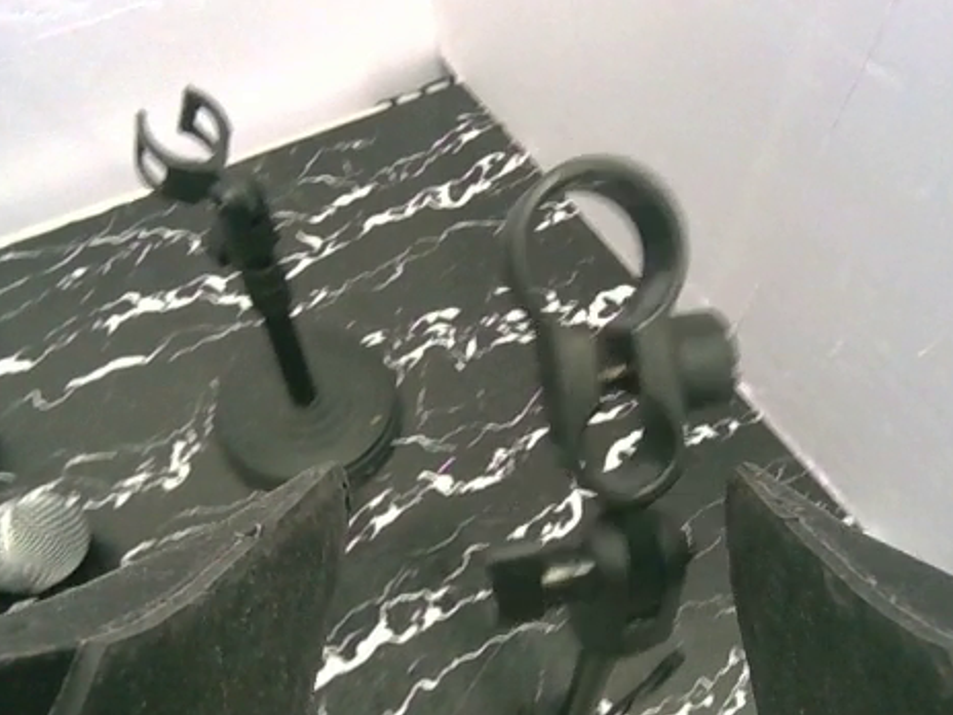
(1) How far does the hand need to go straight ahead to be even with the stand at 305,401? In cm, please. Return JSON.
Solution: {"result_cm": 22.4}
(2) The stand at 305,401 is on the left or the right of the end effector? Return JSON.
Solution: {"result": "left"}
